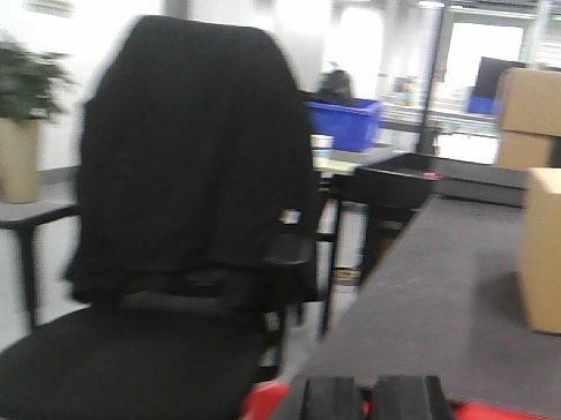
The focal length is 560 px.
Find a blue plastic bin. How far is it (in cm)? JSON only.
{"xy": [352, 126], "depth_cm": 201.0}
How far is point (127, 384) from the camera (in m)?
1.01
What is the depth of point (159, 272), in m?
1.28
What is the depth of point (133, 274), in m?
1.29
